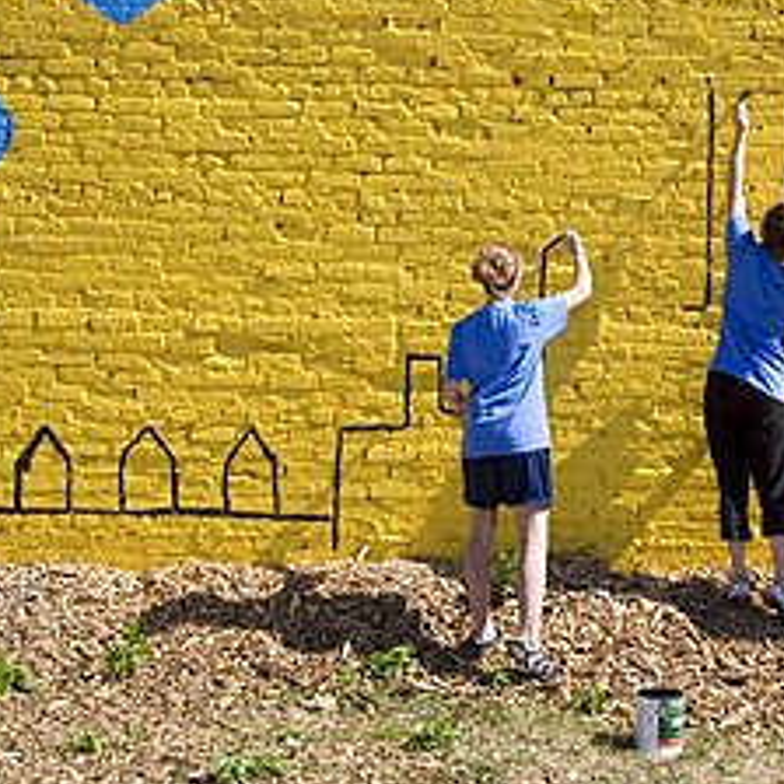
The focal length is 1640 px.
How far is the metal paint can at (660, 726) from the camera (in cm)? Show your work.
Opposite edges: (659, 686), (659, 758)
Physical size ≈ 25.0 cm
Size in pixels = 758 - 686 = 72 px
Depth = focal length · physical size / size in pixels = 1640 · 25.0 / 72 = 569.4 cm
